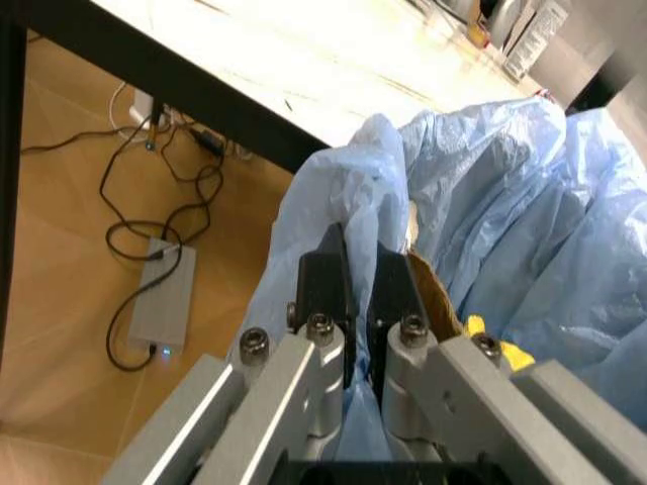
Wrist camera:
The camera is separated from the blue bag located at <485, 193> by 8.6 inches.
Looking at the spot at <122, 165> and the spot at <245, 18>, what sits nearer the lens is the spot at <245, 18>.
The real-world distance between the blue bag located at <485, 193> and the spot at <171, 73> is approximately 9.2 inches.
